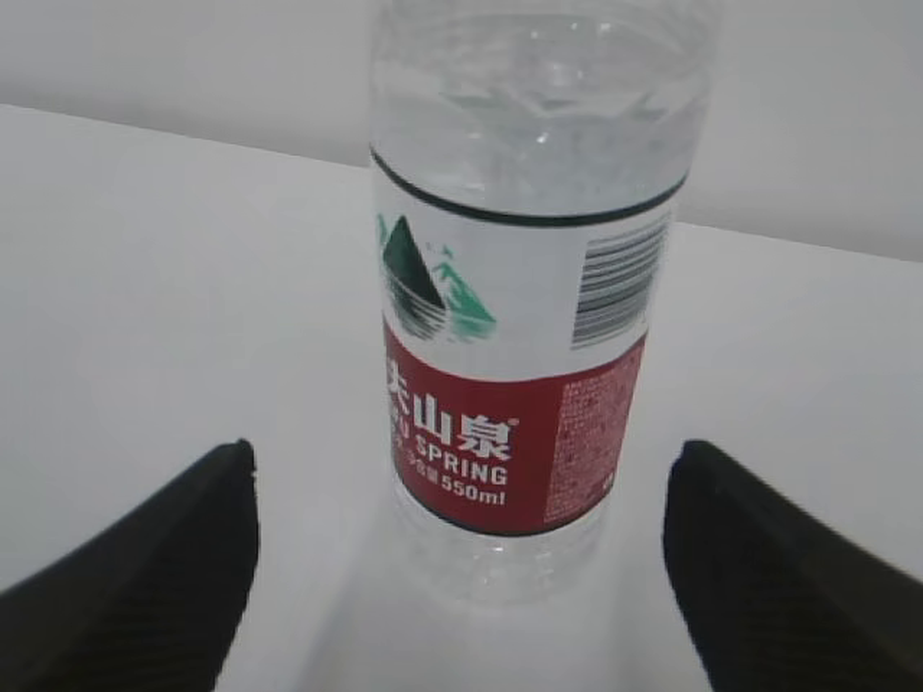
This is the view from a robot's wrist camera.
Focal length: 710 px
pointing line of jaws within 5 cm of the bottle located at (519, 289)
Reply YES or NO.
YES
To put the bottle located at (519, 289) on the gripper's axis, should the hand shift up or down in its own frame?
up
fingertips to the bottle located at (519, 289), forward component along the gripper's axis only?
about 2.0 cm
